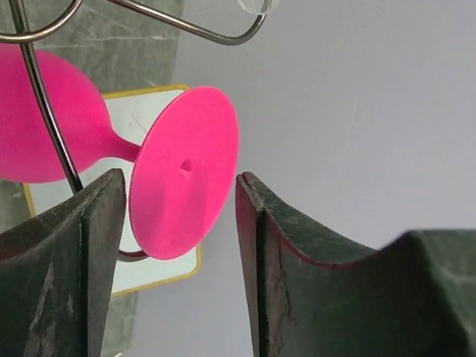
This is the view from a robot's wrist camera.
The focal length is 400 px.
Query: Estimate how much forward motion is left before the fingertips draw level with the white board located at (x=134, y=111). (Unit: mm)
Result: 232 mm
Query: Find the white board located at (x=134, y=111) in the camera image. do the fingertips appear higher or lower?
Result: lower
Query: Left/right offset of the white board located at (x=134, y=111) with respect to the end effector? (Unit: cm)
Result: left 6.9 cm
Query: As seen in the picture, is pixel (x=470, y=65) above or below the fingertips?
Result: above
